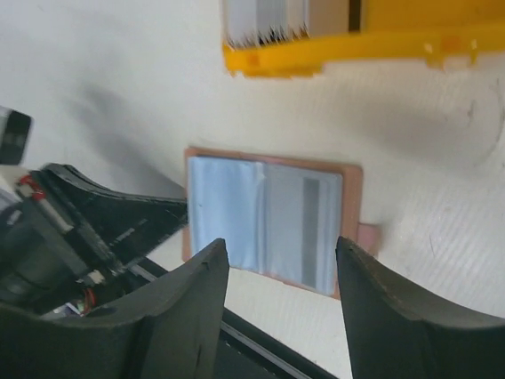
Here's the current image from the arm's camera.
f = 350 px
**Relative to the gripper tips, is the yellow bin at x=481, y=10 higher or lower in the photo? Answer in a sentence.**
The yellow bin at x=481, y=10 is higher in the photo.

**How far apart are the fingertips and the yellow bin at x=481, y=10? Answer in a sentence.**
The distance from the fingertips to the yellow bin is 6.7 in.

